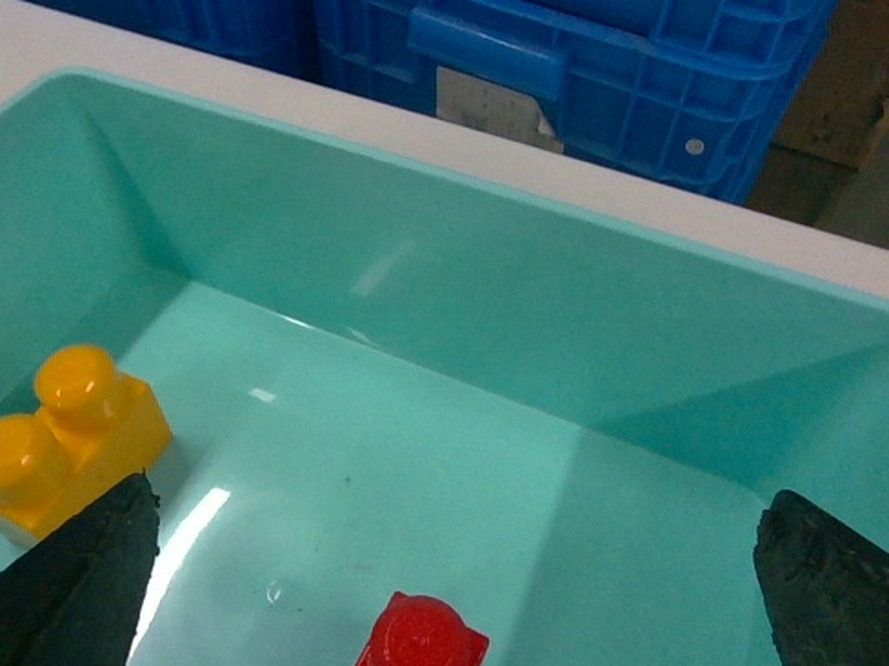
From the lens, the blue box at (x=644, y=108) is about 16 inches away.
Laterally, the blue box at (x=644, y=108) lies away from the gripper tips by 5 inches right.
